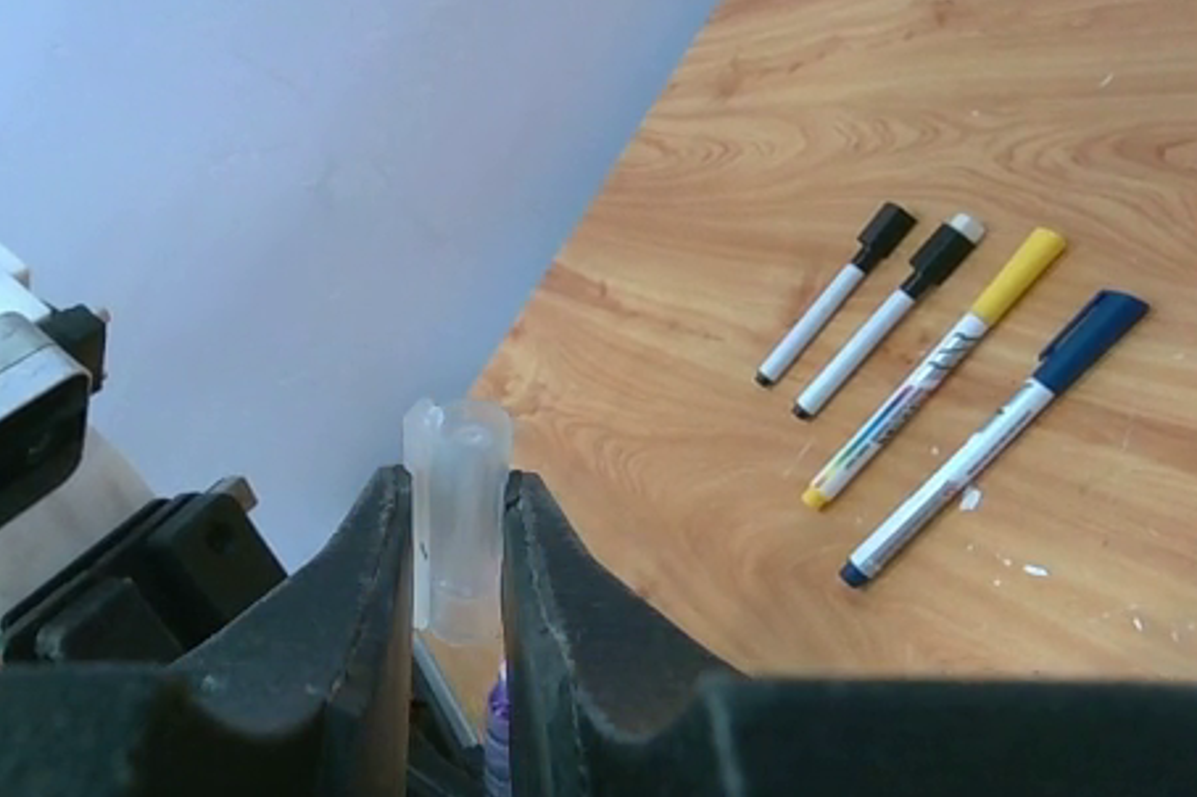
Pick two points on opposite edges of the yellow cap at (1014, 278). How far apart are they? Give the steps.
Real size ≈ 4.2 cm
Endpoints: (980, 318), (1054, 233)
Size in the image = √((1054 − 980)² + (318 − 233)²) = 113 px
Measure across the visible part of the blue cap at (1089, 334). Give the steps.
Real size ≈ 4.0 cm
Endpoints: (1042, 382), (1128, 296)
Size in the image = √((1128 − 1042)² + (382 − 296)²) = 122 px
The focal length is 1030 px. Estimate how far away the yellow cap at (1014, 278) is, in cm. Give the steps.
Distance = focal length × real size / size in the image = 1030 × 4.2 / 113 = 38.3 cm
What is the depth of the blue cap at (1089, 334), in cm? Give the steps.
Distance = focal length × real size / size in the image = 1030 × 4.0 / 122 = 33.8 cm
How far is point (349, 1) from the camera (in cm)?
79.2
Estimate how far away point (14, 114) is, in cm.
74.1
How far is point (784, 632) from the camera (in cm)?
40.8
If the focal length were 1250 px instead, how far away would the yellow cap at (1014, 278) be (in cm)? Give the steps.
Distance = focal length × real size / size in the image = 1250 × 4.2 / 113 = 46.5 cm
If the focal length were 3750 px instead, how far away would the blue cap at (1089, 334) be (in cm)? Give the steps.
Distance = focal length × real size / size in the image = 3750 × 4.0 / 122 = 123.0 cm
